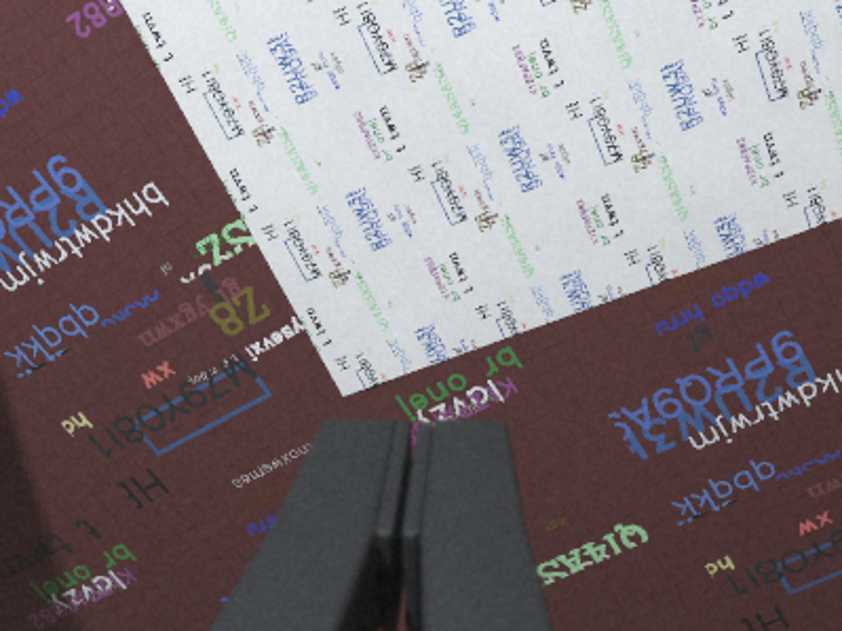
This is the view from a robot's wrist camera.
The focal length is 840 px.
How far the fingers are from the sheet of paper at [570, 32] in cm? Answer: 24.6 centimeters
The point at [254, 298] sideways from the fingers: how far in cm? Answer: 9.8 centimeters to the left
What forward distance along the gripper's axis separates the fingertips from the point at [254, 298] in cm? Answer: 24.4 centimeters
Say whether the point at [651, 269] is left of the gripper. Answer: no
